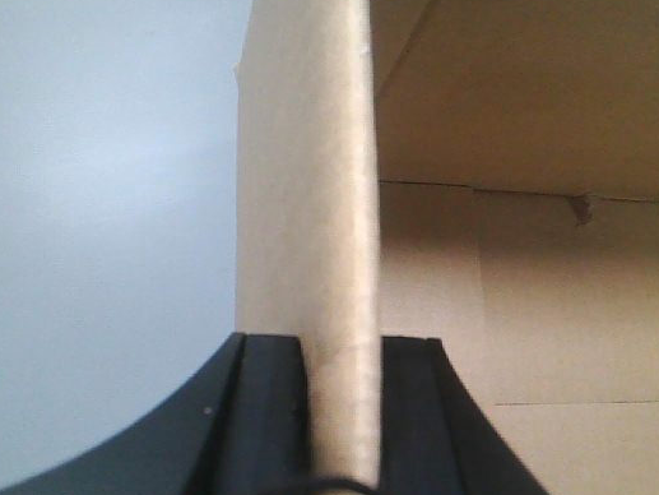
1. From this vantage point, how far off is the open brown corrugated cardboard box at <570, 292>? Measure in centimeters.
36.8
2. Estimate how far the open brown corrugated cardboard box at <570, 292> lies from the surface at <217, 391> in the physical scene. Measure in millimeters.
320
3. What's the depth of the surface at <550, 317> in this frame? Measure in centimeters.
36.0
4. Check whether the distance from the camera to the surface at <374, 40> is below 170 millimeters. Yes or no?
No.
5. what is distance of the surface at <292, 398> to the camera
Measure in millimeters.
91
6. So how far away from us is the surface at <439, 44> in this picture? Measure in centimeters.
21.2
